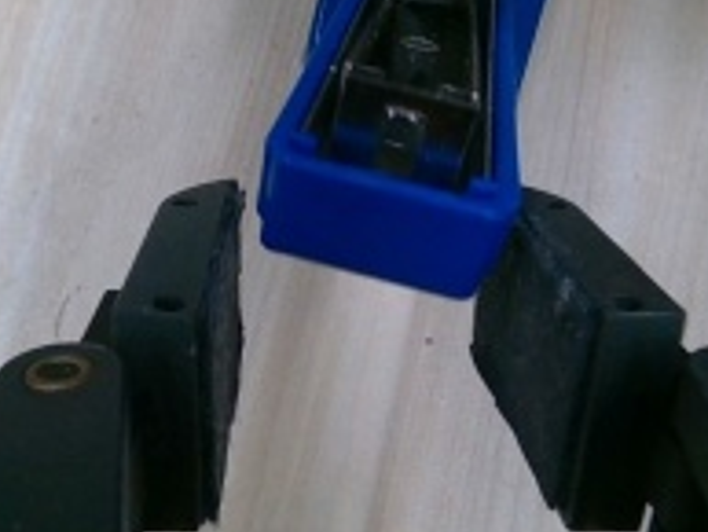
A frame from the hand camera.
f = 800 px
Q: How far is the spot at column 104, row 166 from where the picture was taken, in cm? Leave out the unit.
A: 17.7
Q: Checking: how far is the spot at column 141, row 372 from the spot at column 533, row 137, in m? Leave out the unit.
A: 0.131
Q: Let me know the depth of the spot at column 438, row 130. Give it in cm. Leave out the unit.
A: 9.3
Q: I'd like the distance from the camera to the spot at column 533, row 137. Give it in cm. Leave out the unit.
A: 18.4
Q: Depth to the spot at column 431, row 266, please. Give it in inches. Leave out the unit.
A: 3.6
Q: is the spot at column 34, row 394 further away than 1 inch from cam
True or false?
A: True.
